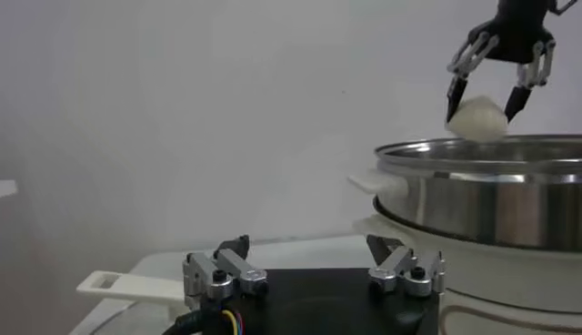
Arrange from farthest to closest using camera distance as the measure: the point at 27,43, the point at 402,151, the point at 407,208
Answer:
the point at 27,43 > the point at 402,151 > the point at 407,208

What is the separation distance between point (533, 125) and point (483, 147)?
34.3cm

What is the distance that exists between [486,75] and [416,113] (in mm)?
173

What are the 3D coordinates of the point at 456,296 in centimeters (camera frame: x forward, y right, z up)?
(29.0, 16.0, -12.3)

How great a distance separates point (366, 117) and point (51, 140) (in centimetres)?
67.4

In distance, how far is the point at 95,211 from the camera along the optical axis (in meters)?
0.657

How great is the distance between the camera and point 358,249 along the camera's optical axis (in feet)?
2.020

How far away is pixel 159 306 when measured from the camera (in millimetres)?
461

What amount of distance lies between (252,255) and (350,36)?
499mm

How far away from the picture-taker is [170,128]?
0.634 meters

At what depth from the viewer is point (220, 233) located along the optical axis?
68.4 cm

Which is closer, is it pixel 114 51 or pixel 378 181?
pixel 378 181

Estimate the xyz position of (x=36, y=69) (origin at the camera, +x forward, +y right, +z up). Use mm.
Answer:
(596, -518, 202)

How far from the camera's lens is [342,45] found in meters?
0.622

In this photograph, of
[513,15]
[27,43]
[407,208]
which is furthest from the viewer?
[27,43]

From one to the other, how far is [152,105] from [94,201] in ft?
0.827

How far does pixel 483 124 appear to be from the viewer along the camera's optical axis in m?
0.387

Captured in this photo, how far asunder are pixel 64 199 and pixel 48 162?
8.5cm

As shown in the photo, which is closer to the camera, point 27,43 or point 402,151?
point 402,151

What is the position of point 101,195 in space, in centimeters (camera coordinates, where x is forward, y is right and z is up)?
(65.1, -42.3, -5.5)

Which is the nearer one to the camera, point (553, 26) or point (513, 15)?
point (513, 15)

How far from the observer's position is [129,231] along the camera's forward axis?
26.38 inches

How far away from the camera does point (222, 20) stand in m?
0.599
